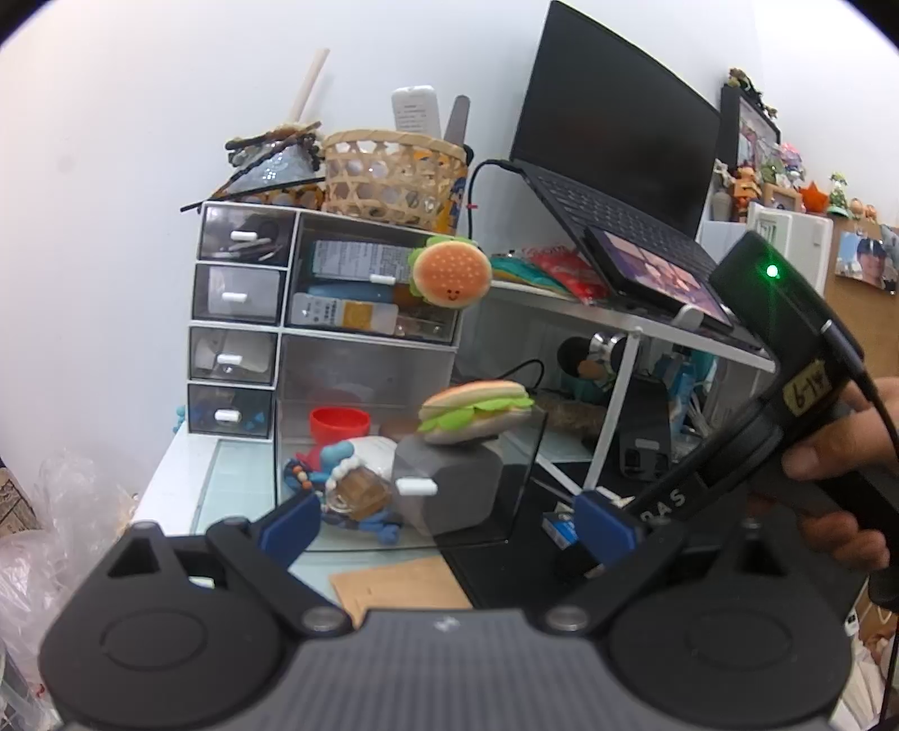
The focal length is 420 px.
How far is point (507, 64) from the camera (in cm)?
41.1
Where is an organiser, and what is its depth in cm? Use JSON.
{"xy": [236, 315], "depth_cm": 28.0}
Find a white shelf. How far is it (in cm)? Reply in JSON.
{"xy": [646, 326], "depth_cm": 28.2}
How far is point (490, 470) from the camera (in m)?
0.228
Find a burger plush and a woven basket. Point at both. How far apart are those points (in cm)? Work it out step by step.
Burger plush: pixel (449, 276), depth ≈ 29.6 cm
Woven basket: pixel (393, 175), depth ≈ 27.1 cm
Offset in the image plane ≈ 8.4 cm
Depth offset = 29.6 - 27.1 = 2.5 cm
Total distance = sqrt(offset in the image plane^2 + depth offset^2) = sqrt(8.4^2 + 2.5^2) = 8.8 cm
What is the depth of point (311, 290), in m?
0.300
